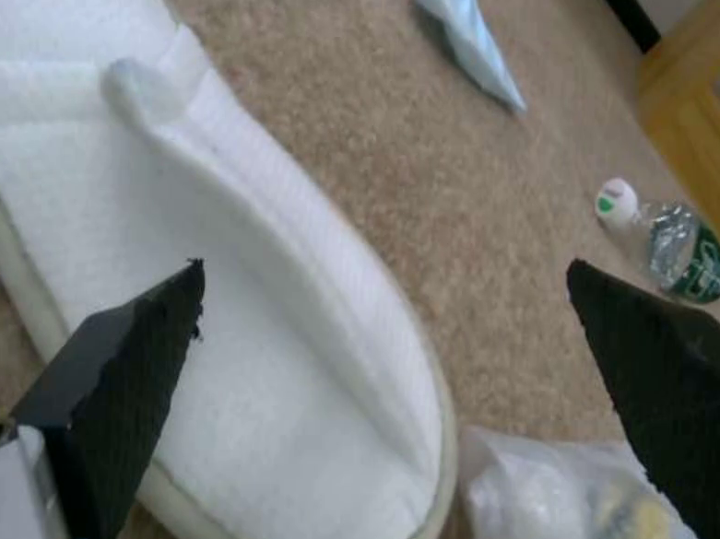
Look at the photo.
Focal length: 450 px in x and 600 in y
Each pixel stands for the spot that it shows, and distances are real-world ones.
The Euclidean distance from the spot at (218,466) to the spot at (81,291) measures 5.0cm.
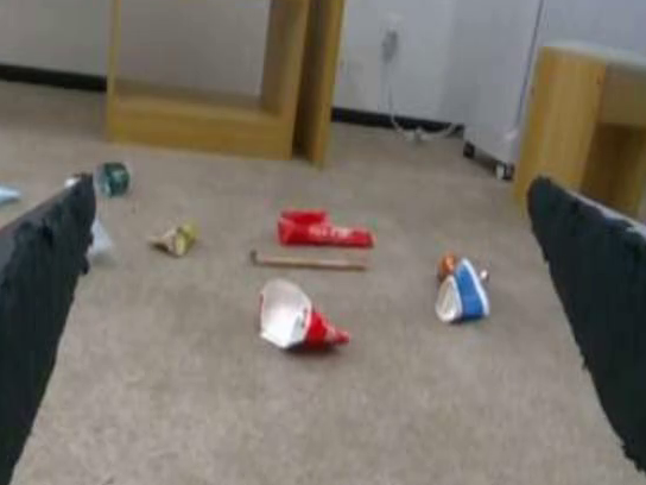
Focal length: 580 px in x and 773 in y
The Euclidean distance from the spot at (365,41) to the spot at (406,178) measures 73.8cm.
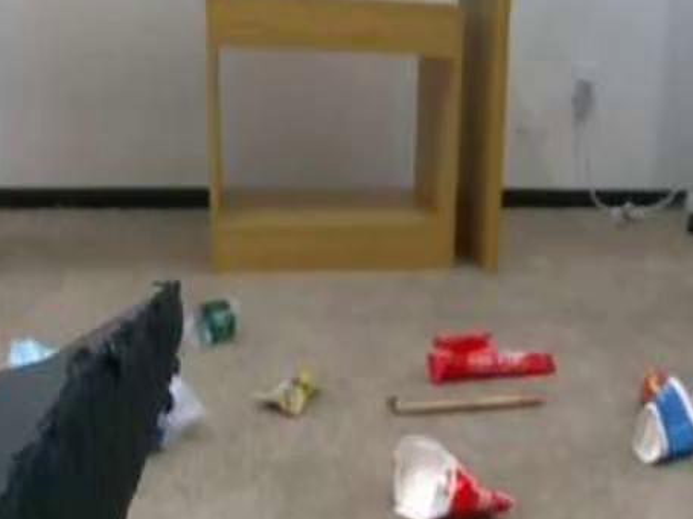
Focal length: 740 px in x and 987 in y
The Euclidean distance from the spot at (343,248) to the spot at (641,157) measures 129.9cm.
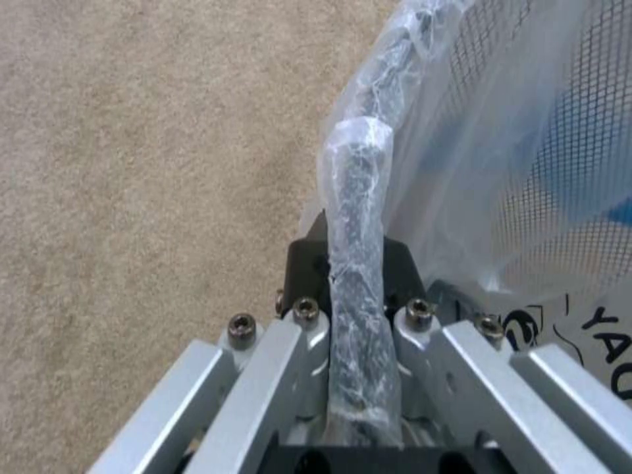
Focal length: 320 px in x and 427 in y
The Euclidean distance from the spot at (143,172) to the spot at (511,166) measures 37.2cm.
